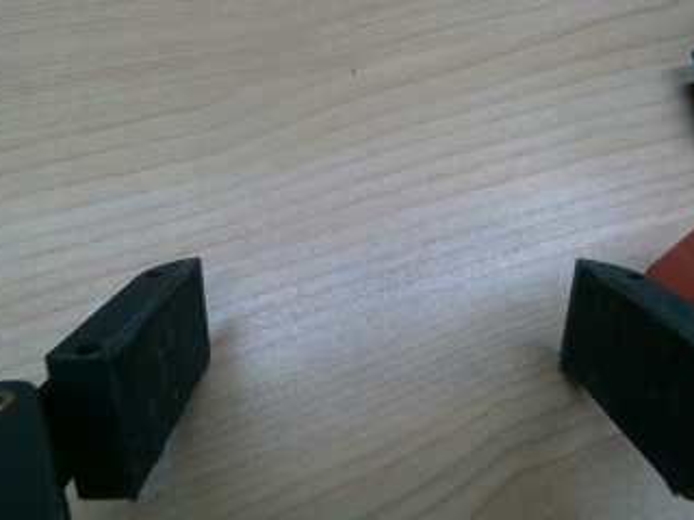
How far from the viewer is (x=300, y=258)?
115 mm

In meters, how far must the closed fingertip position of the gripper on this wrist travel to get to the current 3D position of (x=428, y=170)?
0.038

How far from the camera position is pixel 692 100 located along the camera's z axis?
142 mm

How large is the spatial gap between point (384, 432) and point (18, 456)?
0.066 metres

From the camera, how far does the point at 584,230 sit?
0.392ft

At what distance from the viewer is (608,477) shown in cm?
9.2

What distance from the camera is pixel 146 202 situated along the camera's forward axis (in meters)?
0.122

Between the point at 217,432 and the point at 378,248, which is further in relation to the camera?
the point at 378,248

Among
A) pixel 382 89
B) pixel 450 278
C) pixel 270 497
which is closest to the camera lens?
pixel 270 497

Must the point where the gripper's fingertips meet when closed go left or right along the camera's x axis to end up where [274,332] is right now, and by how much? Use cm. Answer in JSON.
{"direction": "left", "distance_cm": 2.4}

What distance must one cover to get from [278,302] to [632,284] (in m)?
0.070

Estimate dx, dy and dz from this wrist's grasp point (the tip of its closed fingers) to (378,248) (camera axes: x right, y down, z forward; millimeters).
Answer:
(0, -11, 3)

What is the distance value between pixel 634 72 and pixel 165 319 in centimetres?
15.6

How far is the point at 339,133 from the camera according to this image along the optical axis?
0.440 ft

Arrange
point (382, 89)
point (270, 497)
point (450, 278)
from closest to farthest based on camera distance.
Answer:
point (270, 497)
point (450, 278)
point (382, 89)

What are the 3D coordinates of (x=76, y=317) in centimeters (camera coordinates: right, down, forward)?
(-6.2, 1.3, 10.6)

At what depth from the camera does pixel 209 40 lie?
153mm

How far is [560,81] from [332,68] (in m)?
0.071

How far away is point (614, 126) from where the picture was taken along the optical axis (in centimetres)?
13.6

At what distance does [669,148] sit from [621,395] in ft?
0.302

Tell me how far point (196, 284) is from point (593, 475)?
0.085 meters

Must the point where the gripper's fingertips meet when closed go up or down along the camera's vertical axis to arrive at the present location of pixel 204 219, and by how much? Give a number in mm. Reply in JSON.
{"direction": "up", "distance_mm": 18}

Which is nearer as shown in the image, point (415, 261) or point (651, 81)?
point (415, 261)

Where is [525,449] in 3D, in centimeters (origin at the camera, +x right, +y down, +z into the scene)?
(3.6, 3.8, 9.4)

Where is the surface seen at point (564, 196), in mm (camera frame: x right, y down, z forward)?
(57, -17, 125)

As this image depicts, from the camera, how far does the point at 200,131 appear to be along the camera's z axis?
0.134m

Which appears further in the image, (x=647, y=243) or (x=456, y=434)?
(x=647, y=243)
